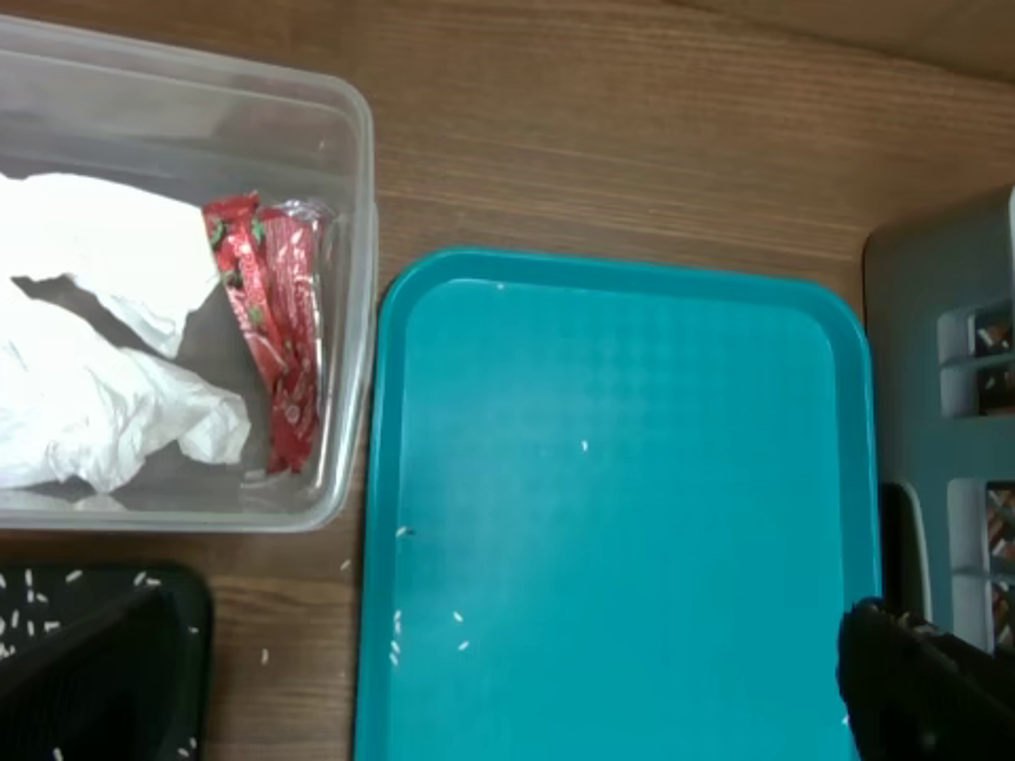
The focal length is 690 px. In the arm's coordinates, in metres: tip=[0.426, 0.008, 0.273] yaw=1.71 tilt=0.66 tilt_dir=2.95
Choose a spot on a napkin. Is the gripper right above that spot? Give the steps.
Napkin: pixel (49, 318)
Where the gripper would land: (384, 530)
Gap right in the picture ≈ -0.155 m
Gap up in the picture ≈ 0.095 m
Picture right, in the arm's axes = (cos(yaw), sin(yaw)) = (cos(1.71), sin(1.71)) = (-0.139, 0.990)
Picture up, in the arm's axes = (-sin(yaw), cos(yaw)) = (-0.990, -0.139)
Move = gap right × picture right + gap up × picture up = -0.155 × (-0.139, 0.990) + 0.095 × (-0.990, -0.139) = (-0.073, -0.167) m
New position = tip + move = (0.426, 0.008) + (-0.073, -0.167) = (0.353, -0.159) m
Distance to move = √((-0.073)² + (-0.167)²) = 0.182 m
Lined up (within 0.02 m)? 0.182 ≥ 0.02, so no
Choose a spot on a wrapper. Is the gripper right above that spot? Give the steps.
Wrapper: pixel (271, 318)
Where the gripper would land: (384, 530)
Gap right in the picture ≈ -0.059 m
Gap up in the picture ≈ 0.103 m
Picture right, in the arm's axes = (cos(yaw), sin(yaw)) = (cos(1.71), sin(1.71)) = (-0.139, 0.990)
Picture up, in the arm's axes = (-sin(yaw), cos(yaw)) = (-0.990, -0.139)
Move = gap right × picture right + gap up × picture up = -0.059 × (-0.139, 0.990) + 0.103 × (-0.990, -0.139) = (-0.094, -0.073) m
New position = tip + move = (0.426, 0.008) + (-0.094, -0.073) = (0.332, -0.065) m
Distance to move = √((-0.094)² + (-0.073)²) = 0.119 m
Lined up (within 0.02 m)? 0.119 ≥ 0.02, so no
